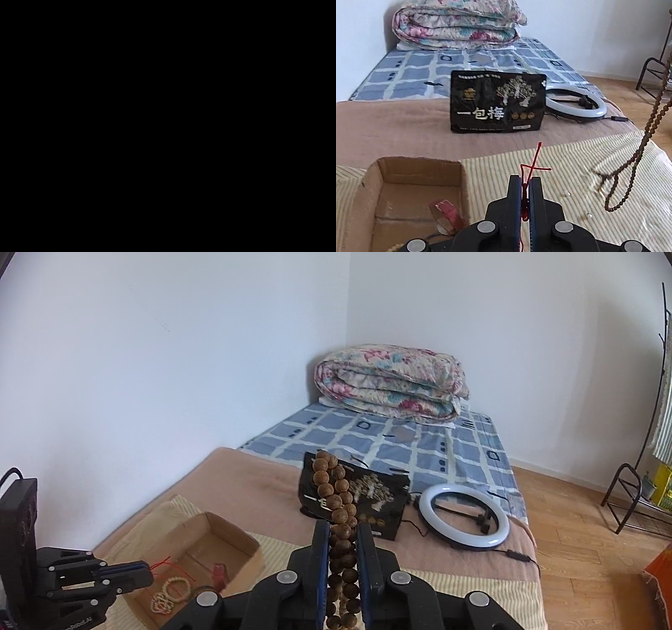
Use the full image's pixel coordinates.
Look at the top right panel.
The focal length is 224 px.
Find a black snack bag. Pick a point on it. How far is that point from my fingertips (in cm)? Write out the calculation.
Where the fingertips would meet: at (522, 183), depth ≈ 13.1 cm
Black snack bag: at (496, 102), depth ≈ 52.9 cm
Forward = object depth - fingertip depth = 52.9 - 13.1 = 39.8 cm
Right of the fingertips ≈ -6.3 cm
Down from the fingertips ≈ -9.0 cm
Straight-line distance = √(forward² + right² + down²) = √(39.8² + (-6.3)² + (-9.0)²) = 41.3 cm
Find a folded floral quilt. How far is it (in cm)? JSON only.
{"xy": [460, 20], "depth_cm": 107.4}
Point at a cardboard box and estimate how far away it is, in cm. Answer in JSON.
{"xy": [391, 187], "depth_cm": 34.6}
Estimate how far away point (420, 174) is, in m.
0.361
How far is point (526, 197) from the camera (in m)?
0.115
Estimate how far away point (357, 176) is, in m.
0.344
